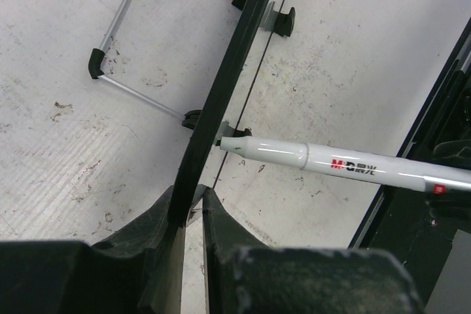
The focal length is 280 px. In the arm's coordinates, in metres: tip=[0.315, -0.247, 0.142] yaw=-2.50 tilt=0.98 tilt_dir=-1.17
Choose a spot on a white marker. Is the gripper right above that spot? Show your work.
White marker: at (400, 173)
Spot straight below the gripper: (153, 184)
Error right in the picture ≈ 0.052 m
Error up in the picture ≈ 0.011 m
Picture right, in the arm's axes = (cos(yaw), sin(yaw)) = (cos(-2.50), sin(-2.50)) = (-0.801, -0.598)
Picture up, in the arm's axes = (-sin(yaw), cos(yaw)) = (0.598, -0.801)
Move = error right × picture right + error up × picture up = 0.052 × (-0.801, -0.598) + 0.011 × (0.598, -0.801) = (-0.035, -0.040) m
New position = tip + move = (0.315, -0.247) + (-0.035, -0.040) = (0.280, -0.287) m
Length of the move = √((-0.035)² + (-0.040)²) = 0.053 m
Lined up (within 0.02 m)? 0.053 ≥ 0.02, so no
